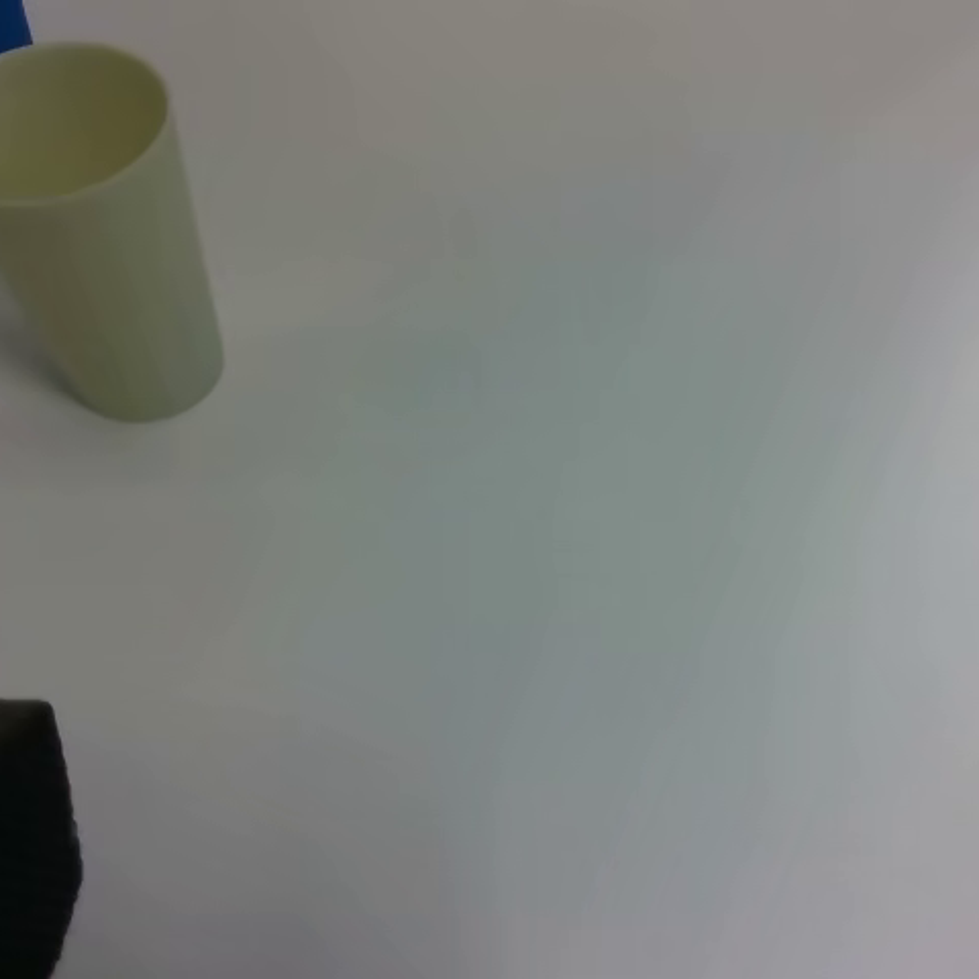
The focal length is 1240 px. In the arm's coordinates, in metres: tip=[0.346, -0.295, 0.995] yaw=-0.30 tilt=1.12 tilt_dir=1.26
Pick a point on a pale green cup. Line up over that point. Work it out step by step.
Pale green cup: pixel (52, 143)
Going straight down, the gripper lands: below the image
Error right in the image ≈ -0.155 m
Error up in the image ≈ 0.295 m
Image right, in the arm's axes = (cos(yaw), sin(yaw)) = (cos(-0.30), sin(-0.30)) = (0.955, -0.296)
Image up, in the arm's axes = (-sin(yaw), cos(yaw)) = (0.296, 0.955)
Move = error right · image right + error up · image up = -0.155 · (0.955, -0.296) + 0.295 · (0.296, 0.955) = (-0.061, 0.328) m
Goal = tip + move = (0.346, -0.295) + (-0.061, 0.328) = (0.285, 0.033) m
Distance to move = √((-0.061)² + 0.328²) = 0.334 m
Already lined up (within 0.02 m)? 0.334 ≥ 0.02, so no
